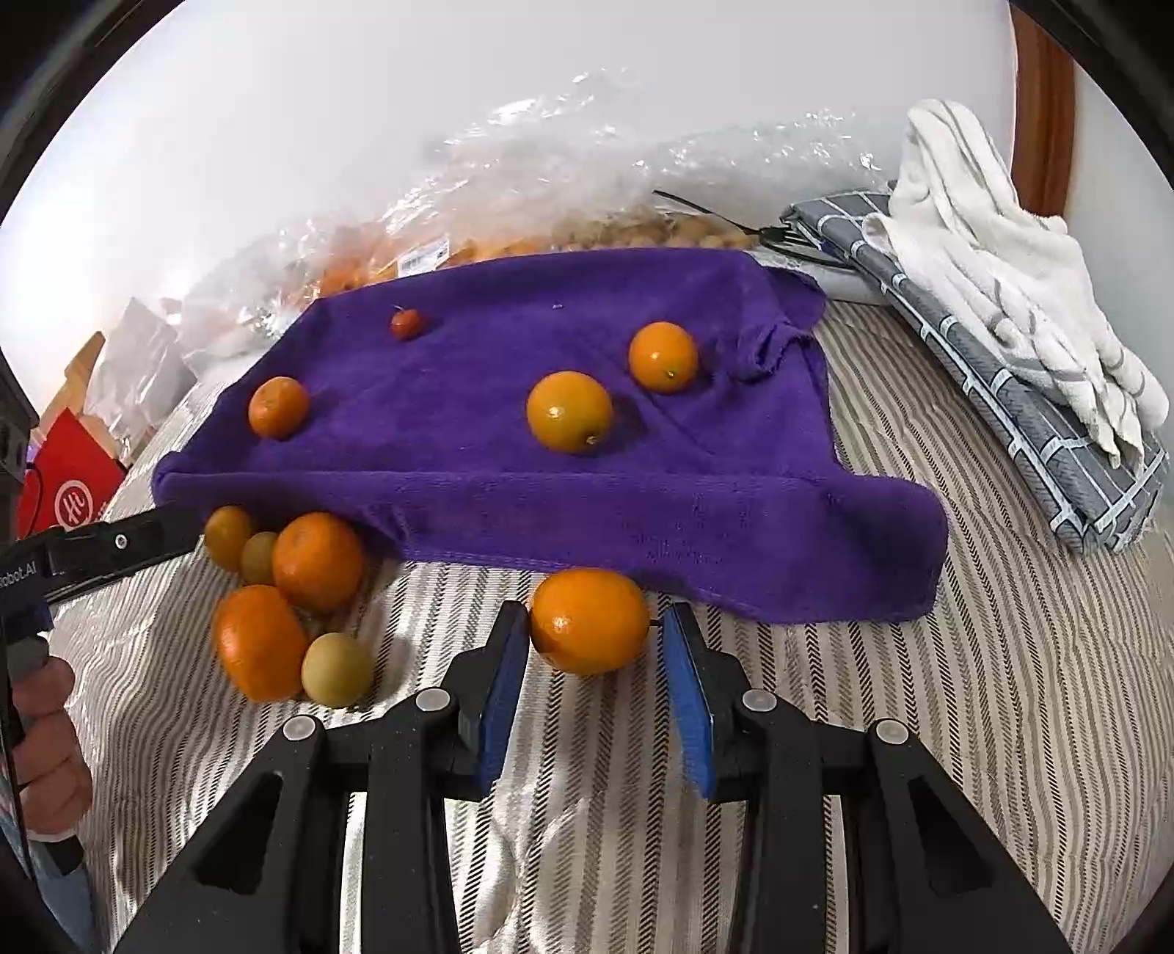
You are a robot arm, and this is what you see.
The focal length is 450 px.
How much is the width of the orange? (in inches)

1.2 inches

Could you work out the distance between the small red fruit at (406,323) and the purple towel at (513,448)? (in inches)

6.1 inches

Give the depth of the orange relative to the camera. (in inches)

4.3 inches

Which of the purple towel or the small red fruit is the shorter distance from the camera?

the purple towel

